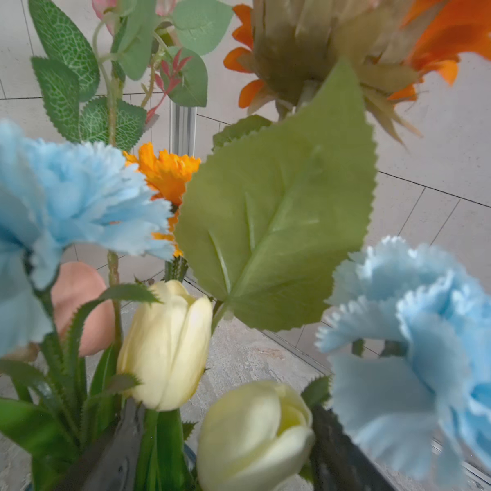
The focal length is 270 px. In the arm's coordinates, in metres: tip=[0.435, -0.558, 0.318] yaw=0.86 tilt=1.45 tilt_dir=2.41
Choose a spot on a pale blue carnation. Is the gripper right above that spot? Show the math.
Pale blue carnation: at (471, 348)
Spot straight below the gripper: (227, 409)
Offset right in the image ≈ 0.045 m
Offset up in the image ≈ -0.014 m, ignoring height (the point only appears above the landing spot because of the viewpoint)
Image right, in the arm's axes = (cos(yaw), sin(yaw)) = (cos(0.86), sin(0.86)) = (0.652, 0.758)
Image up, in the arm's axes = (-sin(yaw), cos(yaw)) = (-0.758, 0.652)
Move = offset right * image right + offset up * image up = 0.045 * (0.652, 0.758) + (-0.014) * (-0.758, 0.652) = (0.040, 0.025) m
Target = tip + move = (0.435, -0.558) + (0.040, 0.025) = (0.475, -0.533) m
Length of the move = sqrt(0.040^2 + 0.025^2) = 0.047 m
Lined up (within 0.02 m)? 0.047 >= 0.02, so no
